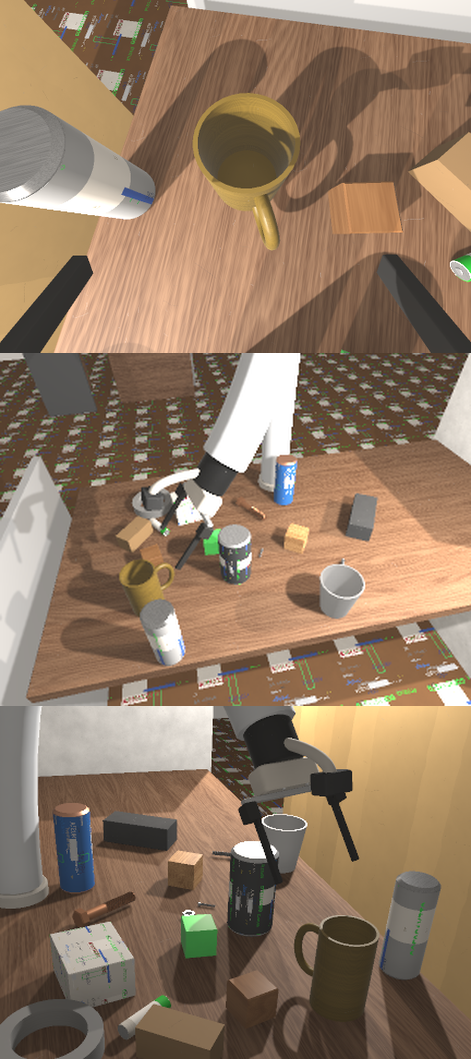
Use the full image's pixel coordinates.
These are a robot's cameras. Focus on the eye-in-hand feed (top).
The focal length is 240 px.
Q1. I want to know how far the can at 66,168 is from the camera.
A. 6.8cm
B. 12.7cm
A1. B

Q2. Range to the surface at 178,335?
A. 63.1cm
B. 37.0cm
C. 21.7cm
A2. C

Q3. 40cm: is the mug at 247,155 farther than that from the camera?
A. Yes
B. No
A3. B

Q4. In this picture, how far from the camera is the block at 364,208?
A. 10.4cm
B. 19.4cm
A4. B

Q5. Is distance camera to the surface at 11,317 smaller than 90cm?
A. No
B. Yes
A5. B

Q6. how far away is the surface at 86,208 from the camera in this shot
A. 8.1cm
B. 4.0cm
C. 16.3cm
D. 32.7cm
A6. C

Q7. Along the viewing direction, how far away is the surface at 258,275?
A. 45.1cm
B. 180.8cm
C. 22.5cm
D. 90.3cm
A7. C

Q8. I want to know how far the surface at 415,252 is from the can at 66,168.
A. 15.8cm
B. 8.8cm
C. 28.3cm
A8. C

